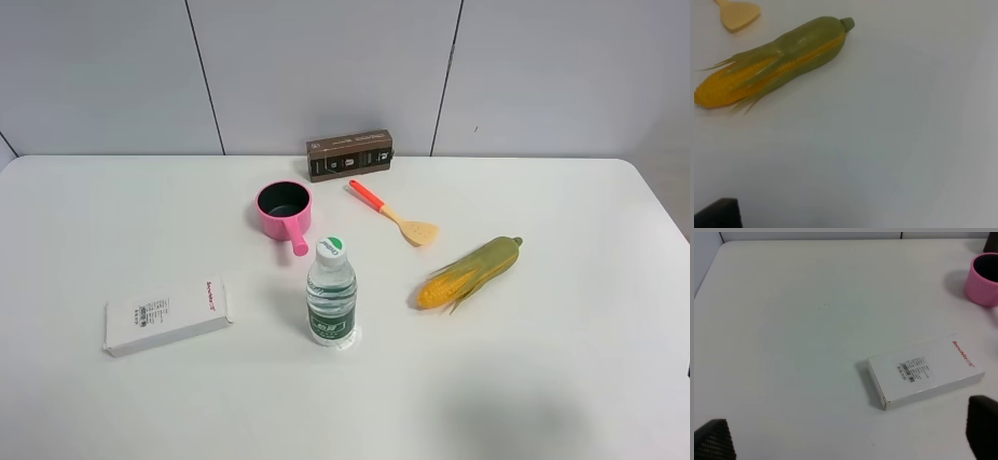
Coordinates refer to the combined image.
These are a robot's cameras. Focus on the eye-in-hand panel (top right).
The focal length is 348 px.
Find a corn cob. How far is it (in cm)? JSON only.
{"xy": [771, 60], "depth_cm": 39.6}
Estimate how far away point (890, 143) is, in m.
0.395
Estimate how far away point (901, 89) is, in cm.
42.9
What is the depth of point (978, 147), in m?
0.395
